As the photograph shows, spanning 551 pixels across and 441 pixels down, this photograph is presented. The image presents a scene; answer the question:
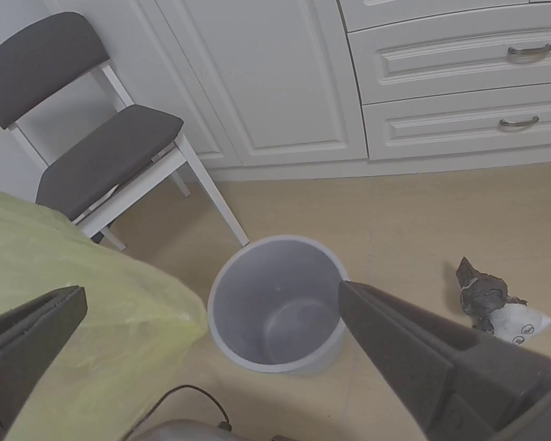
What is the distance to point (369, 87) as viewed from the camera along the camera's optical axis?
0.58 m

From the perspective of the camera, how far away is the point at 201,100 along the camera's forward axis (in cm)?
71.2

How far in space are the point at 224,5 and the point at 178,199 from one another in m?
0.75

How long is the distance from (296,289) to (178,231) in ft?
1.65

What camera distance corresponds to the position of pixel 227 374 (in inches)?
23.93

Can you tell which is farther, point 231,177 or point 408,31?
point 231,177

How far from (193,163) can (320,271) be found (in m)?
0.34

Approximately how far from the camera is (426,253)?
65.1 centimetres

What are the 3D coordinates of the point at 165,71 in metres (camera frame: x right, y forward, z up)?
(-0.296, 0.644, 0.410)

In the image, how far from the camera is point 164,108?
30.08 inches

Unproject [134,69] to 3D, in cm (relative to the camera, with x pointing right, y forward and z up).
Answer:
(-40.6, 65.0, 43.7)

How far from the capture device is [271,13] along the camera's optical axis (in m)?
0.48

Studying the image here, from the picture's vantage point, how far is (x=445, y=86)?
54.0cm

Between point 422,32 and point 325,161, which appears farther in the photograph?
point 325,161

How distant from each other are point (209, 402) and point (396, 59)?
83.7 centimetres

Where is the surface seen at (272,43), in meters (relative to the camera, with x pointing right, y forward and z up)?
(0.009, 0.537, 0.390)

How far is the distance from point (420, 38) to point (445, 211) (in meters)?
0.42

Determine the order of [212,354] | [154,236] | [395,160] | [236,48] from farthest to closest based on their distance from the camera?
[154,236], [395,160], [212,354], [236,48]

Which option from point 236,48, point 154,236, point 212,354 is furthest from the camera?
point 154,236

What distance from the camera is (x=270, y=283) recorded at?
592 millimetres

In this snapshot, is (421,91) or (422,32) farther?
(421,91)

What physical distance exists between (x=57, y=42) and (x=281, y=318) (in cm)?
93.1

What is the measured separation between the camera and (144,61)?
62.0 cm
